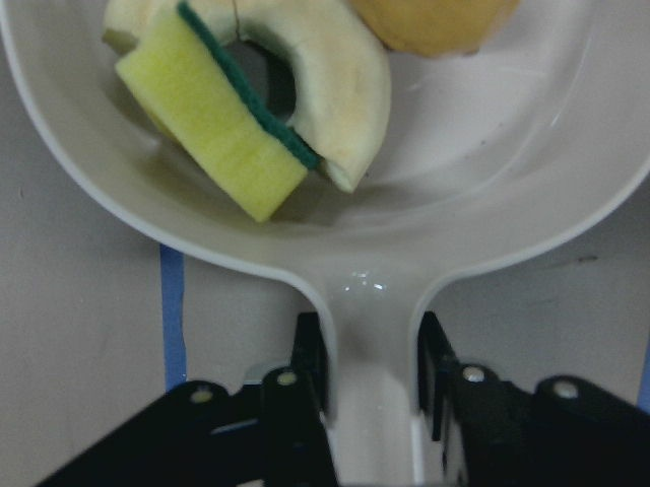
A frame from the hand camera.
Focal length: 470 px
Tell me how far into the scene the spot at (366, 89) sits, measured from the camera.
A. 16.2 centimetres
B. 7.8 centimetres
A.
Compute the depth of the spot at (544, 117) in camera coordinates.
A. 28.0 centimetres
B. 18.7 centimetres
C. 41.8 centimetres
B.
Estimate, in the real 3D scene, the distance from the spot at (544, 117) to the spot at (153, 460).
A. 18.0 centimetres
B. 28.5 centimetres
A.
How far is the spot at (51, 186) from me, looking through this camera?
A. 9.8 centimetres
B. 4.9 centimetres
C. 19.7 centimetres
C.
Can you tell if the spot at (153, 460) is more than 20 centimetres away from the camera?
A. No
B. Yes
A.
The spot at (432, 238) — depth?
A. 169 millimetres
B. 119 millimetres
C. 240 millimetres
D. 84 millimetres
A.
